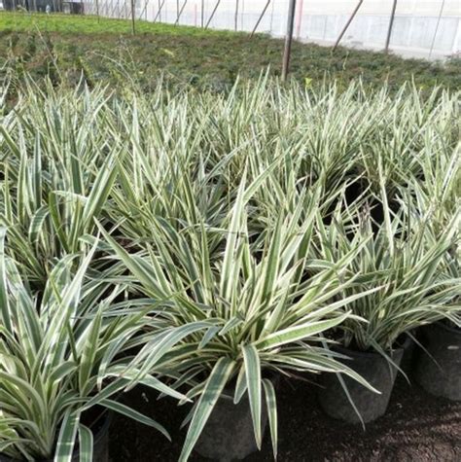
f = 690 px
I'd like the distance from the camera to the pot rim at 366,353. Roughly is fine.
About 152 cm.
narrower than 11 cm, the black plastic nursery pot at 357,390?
Nope.
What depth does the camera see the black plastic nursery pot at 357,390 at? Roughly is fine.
About 154 cm.
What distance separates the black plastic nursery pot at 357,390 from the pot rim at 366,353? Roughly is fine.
About 9 cm.
